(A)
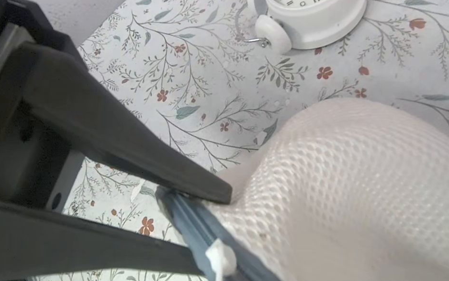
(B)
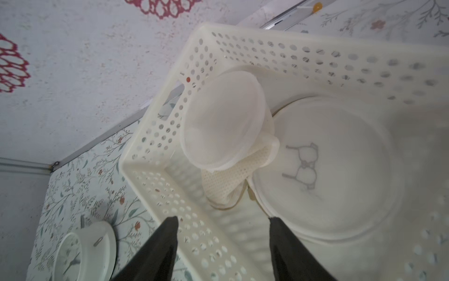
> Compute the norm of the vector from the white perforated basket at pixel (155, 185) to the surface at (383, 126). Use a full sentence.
distance from the white perforated basket at pixel (155, 185) to the surface at (383, 126) is roughly 30.5 cm
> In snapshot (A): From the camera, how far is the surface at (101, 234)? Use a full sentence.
The camera is separated from the surface at (101, 234) by 10.5 cm.
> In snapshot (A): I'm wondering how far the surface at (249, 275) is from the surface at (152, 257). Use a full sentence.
As the crow flies, the surface at (152, 257) to the surface at (249, 275) is 3.7 cm.
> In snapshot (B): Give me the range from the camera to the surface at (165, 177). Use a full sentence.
The estimated depth of the surface at (165, 177) from the camera is 28.2 cm.
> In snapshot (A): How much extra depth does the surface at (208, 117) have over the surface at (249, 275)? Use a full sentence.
Taking the surface at (249, 275) as the reference, the surface at (208, 117) is farther away by 28.5 cm.
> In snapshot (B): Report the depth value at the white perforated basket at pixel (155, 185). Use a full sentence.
The distance from the camera to the white perforated basket at pixel (155, 185) is 24.4 cm.
